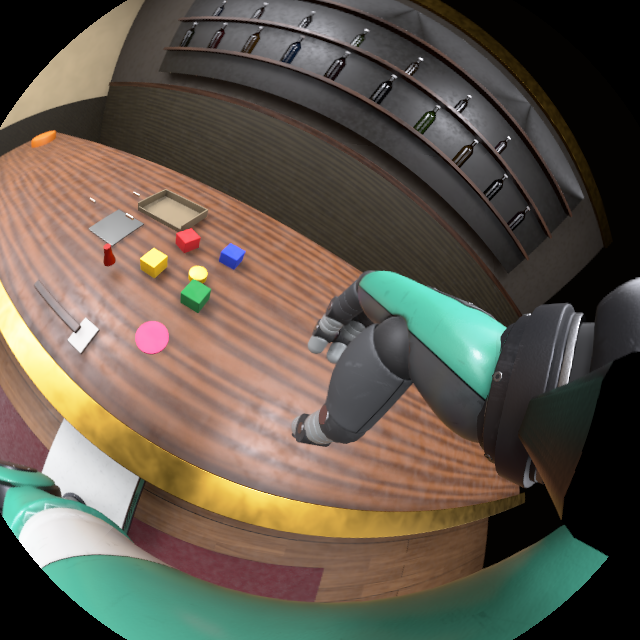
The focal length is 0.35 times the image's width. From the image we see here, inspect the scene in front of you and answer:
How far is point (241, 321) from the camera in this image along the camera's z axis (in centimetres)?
53.7

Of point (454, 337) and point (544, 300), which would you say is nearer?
point (454, 337)

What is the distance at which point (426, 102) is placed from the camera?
93.6cm

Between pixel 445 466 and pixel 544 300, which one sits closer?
pixel 445 466

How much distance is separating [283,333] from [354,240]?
172.4cm

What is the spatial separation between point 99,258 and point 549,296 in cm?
377.8

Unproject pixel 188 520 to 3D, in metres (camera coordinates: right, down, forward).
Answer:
(-0.703, 1.072, 0.711)

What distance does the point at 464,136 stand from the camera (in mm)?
1029

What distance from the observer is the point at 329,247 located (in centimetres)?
216.0

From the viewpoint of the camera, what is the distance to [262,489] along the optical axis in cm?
33.9

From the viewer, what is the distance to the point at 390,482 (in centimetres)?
46.9

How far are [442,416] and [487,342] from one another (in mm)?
32

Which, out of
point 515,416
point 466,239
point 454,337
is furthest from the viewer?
point 466,239

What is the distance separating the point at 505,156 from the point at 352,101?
4.139 ft

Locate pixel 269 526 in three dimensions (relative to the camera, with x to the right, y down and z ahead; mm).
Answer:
(-89, 365, 272)

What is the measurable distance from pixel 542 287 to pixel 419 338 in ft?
10.360

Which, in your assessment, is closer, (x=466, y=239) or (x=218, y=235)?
(x=218, y=235)

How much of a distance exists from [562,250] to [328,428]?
10.160 feet

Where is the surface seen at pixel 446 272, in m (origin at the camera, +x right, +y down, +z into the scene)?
(1.304, -0.490, 2.037)

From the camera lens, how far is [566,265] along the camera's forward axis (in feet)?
4.723

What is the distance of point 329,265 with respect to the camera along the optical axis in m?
0.882

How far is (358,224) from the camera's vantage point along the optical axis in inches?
75.91

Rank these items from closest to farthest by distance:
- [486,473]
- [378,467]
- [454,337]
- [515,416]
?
[515,416] → [454,337] → [378,467] → [486,473]
